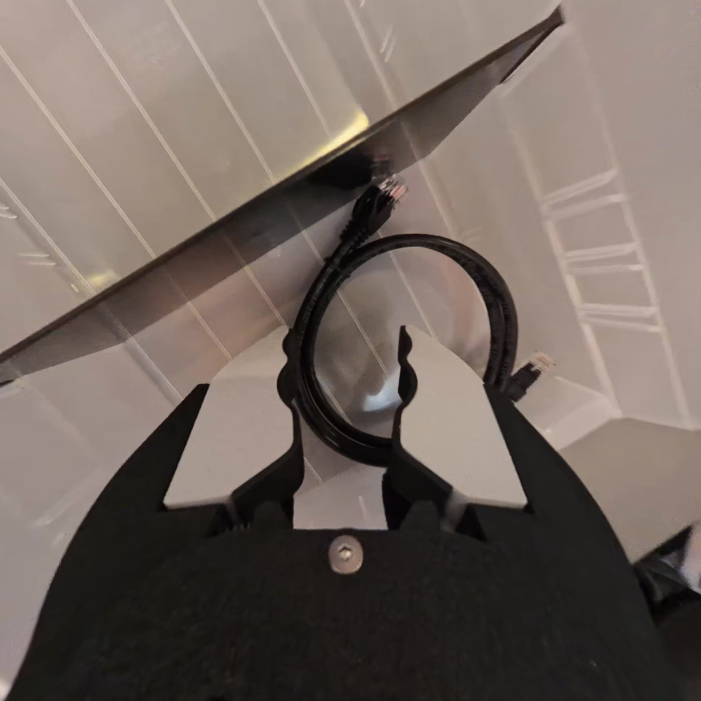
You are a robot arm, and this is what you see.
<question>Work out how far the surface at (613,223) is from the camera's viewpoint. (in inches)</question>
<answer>4.2</answer>
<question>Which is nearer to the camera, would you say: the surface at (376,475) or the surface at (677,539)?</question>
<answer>surface at (376,475)</answer>
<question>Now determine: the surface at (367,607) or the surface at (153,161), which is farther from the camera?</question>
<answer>surface at (153,161)</answer>
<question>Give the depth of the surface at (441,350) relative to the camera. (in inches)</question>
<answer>4.2</answer>
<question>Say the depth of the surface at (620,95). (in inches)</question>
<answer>3.3</answer>
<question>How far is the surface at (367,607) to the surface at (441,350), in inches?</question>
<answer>3.2</answer>
